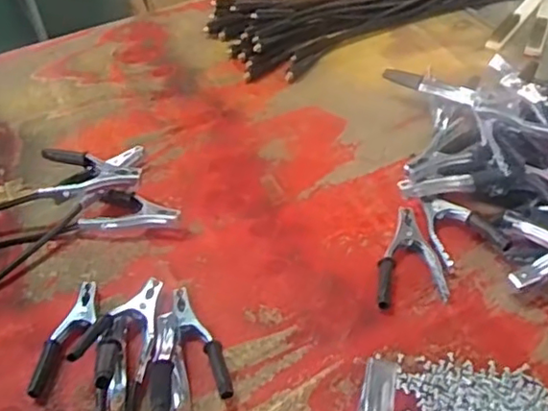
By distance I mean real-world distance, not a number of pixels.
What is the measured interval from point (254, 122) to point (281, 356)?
1.358 ft

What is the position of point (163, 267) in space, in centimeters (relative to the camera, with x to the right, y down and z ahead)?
(-14.0, 7.9, 76.7)

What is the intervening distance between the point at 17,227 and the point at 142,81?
36.5 centimetres

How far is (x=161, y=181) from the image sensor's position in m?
0.87

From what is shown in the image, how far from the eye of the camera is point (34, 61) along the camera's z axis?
1119 mm

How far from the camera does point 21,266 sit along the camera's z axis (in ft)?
2.50

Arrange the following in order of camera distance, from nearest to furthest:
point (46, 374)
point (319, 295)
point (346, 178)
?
1. point (46, 374)
2. point (319, 295)
3. point (346, 178)

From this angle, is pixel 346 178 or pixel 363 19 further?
pixel 363 19

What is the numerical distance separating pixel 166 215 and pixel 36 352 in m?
0.23

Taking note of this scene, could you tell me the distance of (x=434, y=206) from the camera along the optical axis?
2.622ft

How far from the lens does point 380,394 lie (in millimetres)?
416

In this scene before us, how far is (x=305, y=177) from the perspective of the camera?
87.5 centimetres

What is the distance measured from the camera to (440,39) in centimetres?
112.0

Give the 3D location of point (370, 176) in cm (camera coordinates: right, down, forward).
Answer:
(13.7, -4.1, 87.3)

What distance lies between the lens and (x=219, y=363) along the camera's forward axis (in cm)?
64.1

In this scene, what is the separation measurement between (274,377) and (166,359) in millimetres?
125

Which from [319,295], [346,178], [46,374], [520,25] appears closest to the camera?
[46,374]

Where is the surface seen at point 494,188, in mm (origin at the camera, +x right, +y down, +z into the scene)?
(282, -21, 799)

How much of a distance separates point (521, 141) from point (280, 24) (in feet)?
1.63

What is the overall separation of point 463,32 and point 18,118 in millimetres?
795

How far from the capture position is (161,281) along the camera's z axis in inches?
28.67

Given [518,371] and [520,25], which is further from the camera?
[520,25]

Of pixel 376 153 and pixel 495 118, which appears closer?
pixel 495 118
